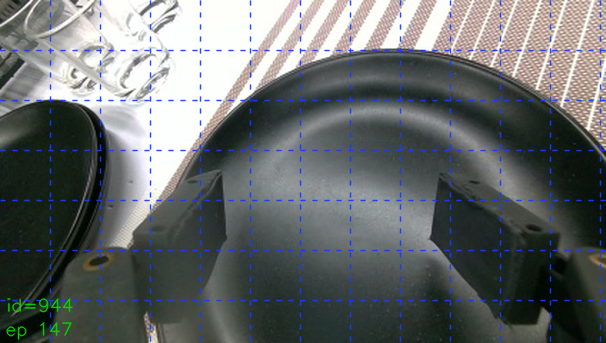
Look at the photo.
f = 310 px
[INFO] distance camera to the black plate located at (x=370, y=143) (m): 0.178
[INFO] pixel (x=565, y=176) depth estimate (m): 0.129
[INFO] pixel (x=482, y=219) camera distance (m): 0.076
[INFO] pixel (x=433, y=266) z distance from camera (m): 0.141
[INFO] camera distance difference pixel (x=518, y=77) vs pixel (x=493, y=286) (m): 0.103
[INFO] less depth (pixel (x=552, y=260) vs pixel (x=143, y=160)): pixel (x=552, y=260)
